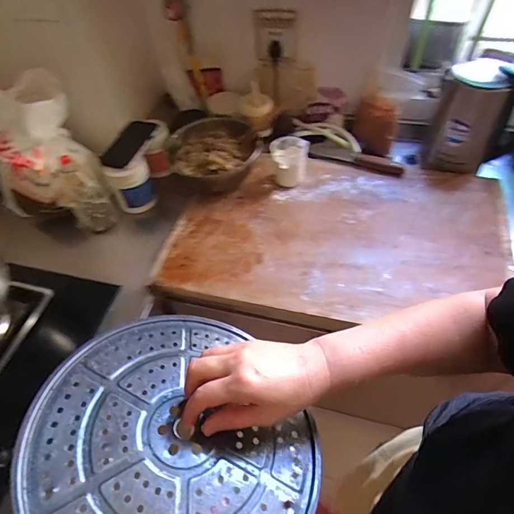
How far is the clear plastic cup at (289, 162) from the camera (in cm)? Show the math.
Edge pixels: (289, 135), (289, 188)
Actual size ~ 12.4 cm
Size in the image = 188 - 135 = 53 px
Focal length ~ 360 px
Distance from the camera = focal length * actual size / size in the image = 360 * 12.4 / 53 = 84.2 cm
